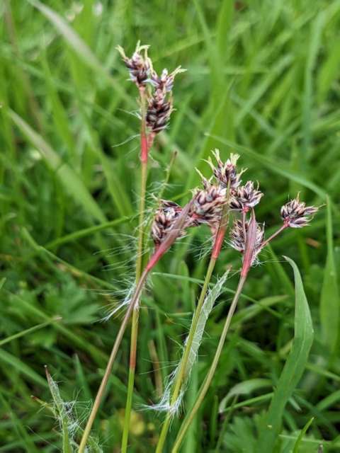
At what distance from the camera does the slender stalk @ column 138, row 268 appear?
about 17.3 cm
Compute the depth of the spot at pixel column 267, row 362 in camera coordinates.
about 23.8 cm
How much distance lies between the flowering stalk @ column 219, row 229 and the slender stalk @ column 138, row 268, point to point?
about 1.8 cm
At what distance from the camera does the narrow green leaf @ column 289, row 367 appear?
about 18.3 cm
